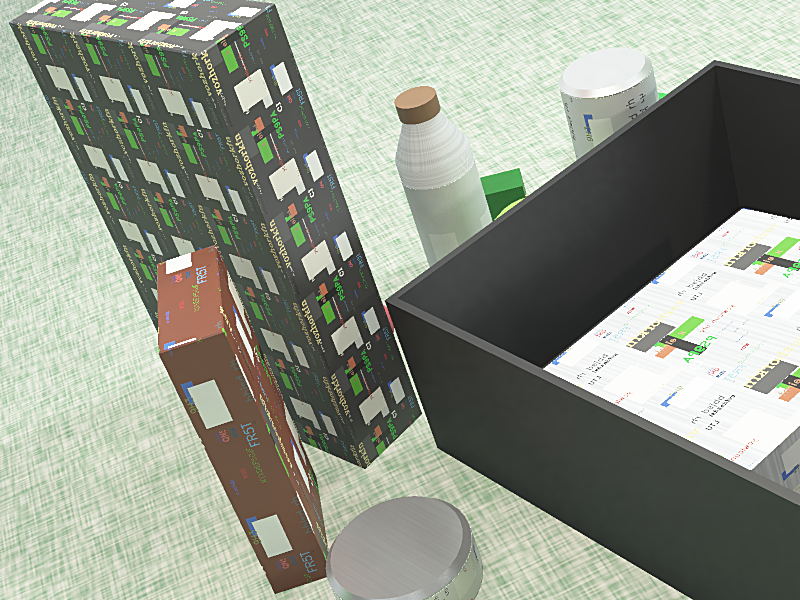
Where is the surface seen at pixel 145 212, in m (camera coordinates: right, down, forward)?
(-0.161, -0.055, 0.887)

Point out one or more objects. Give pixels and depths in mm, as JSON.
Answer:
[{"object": "can", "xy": [406, 553], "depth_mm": 777}, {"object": "box", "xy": [711, 347], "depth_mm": 797}]

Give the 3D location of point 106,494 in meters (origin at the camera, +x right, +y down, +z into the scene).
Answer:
(-0.199, 0.132, 0.953)

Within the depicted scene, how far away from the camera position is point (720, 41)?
122.1 centimetres

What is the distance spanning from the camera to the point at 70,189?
1347 mm

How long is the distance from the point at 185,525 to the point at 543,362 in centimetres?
25.6

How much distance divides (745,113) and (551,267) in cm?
17.7

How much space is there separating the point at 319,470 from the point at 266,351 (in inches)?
3.41

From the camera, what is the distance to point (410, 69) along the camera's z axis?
53.10 inches

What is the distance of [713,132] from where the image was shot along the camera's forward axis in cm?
96.3

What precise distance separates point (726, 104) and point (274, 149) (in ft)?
1.127

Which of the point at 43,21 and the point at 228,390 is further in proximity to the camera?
the point at 43,21

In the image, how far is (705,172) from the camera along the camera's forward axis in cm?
97.1

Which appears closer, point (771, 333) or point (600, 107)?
point (771, 333)

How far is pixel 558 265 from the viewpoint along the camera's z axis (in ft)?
2.972

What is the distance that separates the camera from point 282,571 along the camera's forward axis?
821 mm

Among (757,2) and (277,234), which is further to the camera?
(757,2)

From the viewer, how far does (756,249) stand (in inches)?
34.08
